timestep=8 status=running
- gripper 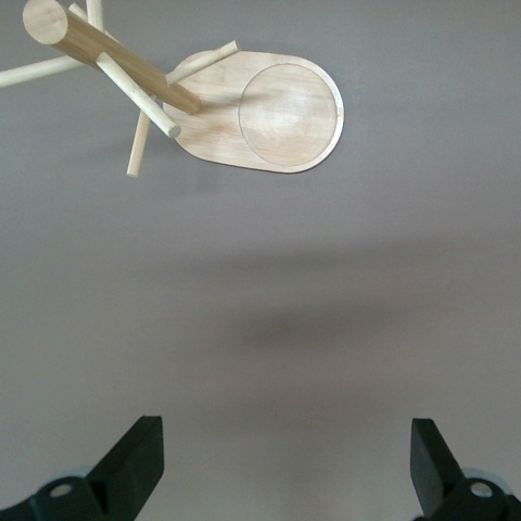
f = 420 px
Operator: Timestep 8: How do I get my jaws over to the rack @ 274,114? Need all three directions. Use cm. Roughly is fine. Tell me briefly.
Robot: About 4 centimetres to the left, 21 centimetres up and 36 centimetres forward.
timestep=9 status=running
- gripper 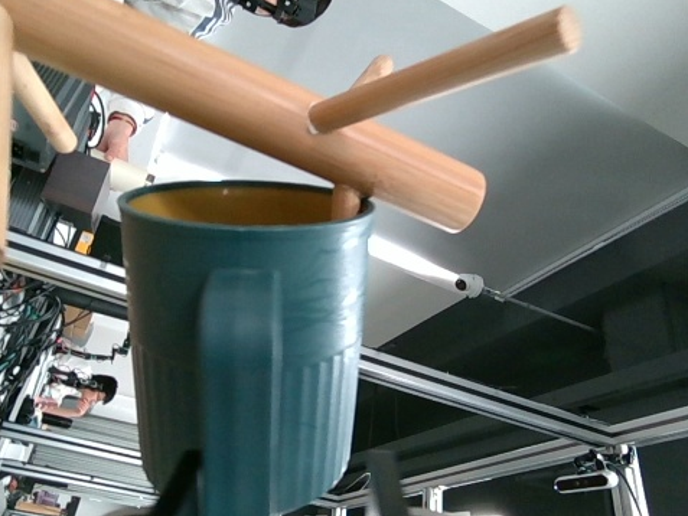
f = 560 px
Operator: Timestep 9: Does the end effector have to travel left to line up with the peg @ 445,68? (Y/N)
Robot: N
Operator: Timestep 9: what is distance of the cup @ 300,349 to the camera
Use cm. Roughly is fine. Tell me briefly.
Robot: Its depth is about 15 centimetres.
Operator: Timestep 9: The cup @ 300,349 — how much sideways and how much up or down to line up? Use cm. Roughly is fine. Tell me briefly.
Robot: It needs 0 centimetres to the right and 4 centimetres up.
